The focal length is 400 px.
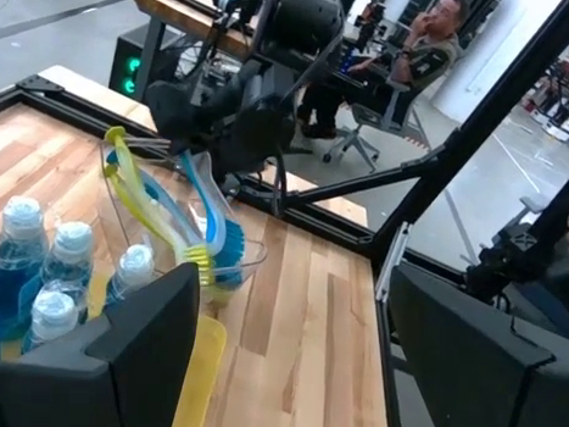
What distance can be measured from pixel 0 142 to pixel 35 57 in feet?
7.625

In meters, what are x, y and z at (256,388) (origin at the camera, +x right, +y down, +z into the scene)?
(-0.035, 0.215, 0.482)

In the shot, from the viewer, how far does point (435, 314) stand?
0.085 metres

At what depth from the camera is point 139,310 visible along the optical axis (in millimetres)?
73

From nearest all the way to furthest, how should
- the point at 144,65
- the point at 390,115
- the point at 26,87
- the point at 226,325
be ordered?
the point at 226,325 → the point at 26,87 → the point at 144,65 → the point at 390,115

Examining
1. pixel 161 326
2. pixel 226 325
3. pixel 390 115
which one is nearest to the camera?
pixel 161 326

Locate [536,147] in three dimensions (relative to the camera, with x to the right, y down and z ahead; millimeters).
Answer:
(3409, -898, 5464)

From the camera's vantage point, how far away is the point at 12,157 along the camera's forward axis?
0.579 meters

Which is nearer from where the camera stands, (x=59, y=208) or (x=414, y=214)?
(x=59, y=208)

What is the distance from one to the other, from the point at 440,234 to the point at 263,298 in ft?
8.869

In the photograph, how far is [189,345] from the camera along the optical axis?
3.74 inches

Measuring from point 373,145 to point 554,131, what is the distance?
3.121 meters

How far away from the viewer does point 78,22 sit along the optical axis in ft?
10.037

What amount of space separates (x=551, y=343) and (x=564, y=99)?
6.123m

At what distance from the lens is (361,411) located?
52.3cm

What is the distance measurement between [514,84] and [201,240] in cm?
50.5

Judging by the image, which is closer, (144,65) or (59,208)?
(59,208)

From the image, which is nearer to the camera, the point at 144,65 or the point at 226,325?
the point at 226,325

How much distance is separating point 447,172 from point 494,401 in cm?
66.4

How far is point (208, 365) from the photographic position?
0.462 meters

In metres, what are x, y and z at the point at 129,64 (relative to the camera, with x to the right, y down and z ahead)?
(-0.789, -0.760, 1.975)

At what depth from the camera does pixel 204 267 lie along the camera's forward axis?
481 mm

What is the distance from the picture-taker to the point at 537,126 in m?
5.416
